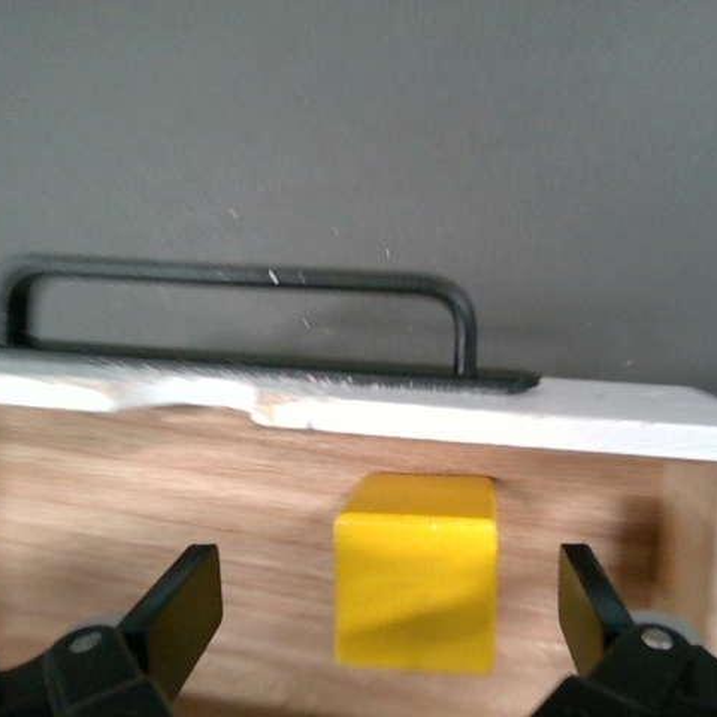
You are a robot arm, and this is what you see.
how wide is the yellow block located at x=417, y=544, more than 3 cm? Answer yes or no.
yes
